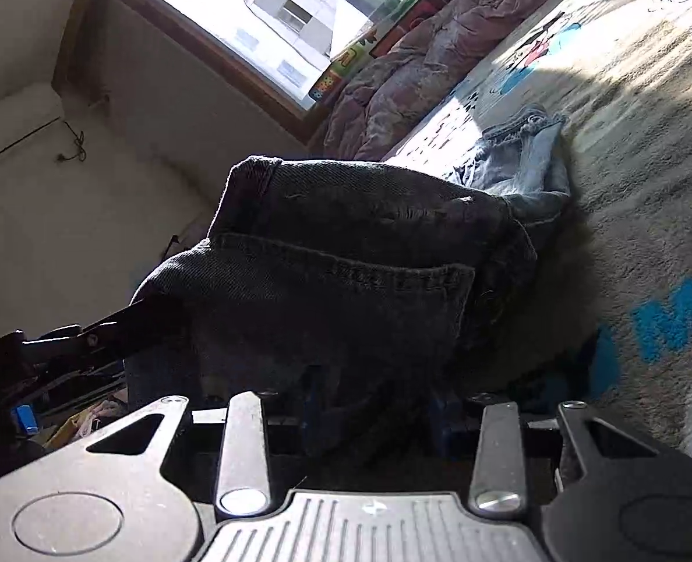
[request] Give the depth of the spot at pixel [378, 56] relative to the camera.
1: 3.38 metres 2: 1.67 metres
[reply] 2
[request] Are the camera and the spot at pixel [489, 360] separated by more than 0.1 metres?
1: No 2: Yes
[reply] 2
[request] I'd like the distance from the camera to the spot at pixel [73, 3].
1: 1.10 metres 2: 1.74 metres
[reply] 2
[request] In this picture, how far from the camera is the spot at pixel [112, 56]?
1: 3.05 metres 2: 2.04 metres 3: 1.37 metres
[reply] 2
[request] Quick one: depth of the spot at pixel [237, 55]?
1: 0.41 metres 2: 1.91 metres 3: 1.14 metres 4: 0.68 metres
[reply] 2
[request] Checking: how far is the spot at pixel [300, 153] from my camera right now?
1: 2.12 metres 2: 3.88 metres
[reply] 1
[request] Let me know the depth of the spot at pixel [359, 557].
1: 0.03 metres 2: 0.05 metres
[reply] 2
